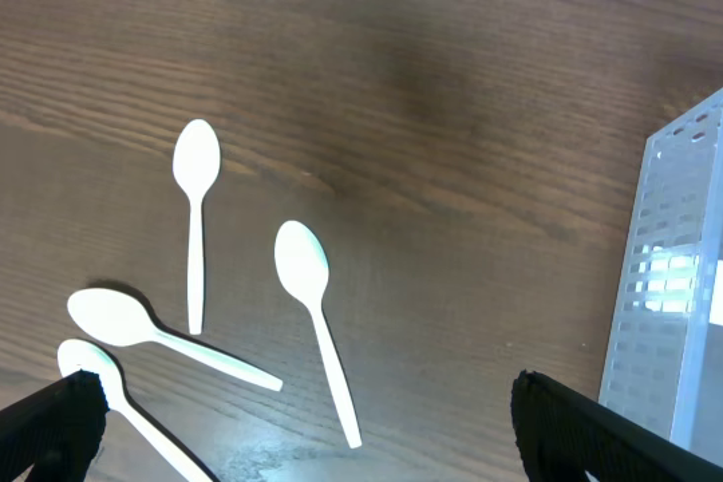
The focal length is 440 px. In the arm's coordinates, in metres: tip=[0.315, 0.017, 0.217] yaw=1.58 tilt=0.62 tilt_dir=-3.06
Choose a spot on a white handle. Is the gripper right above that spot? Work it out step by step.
White handle: at (334, 370)
Where the gripper would land: (318, 339)
Gap right in the image ≈ 0.012 m
Gap up in the image ≈ -0.022 m
Image right, in the arm's axes = (cos(yaw), sin(yaw)) = (cos(1.58), sin(1.58)) = (-0.009, 1.000)
Image up, in the arm's axes = (-sin(yaw), cos(yaw)) = (-1.000, -0.009)
Move = gap right * image right + gap up * image up = 0.012 * (-0.009, 1.000) + (-0.022) * (-1.000, -0.009) = (0.022, 0.012) m
Target = tip + move = (0.315, 0.017) + (0.022, 0.012) = (0.337, 0.029) m
Length of the move = sqrt(0.022^2 + 0.012^2) = 0.025 m
Lined up (within 0.02 m)? 0.025 >= 0.02, so no
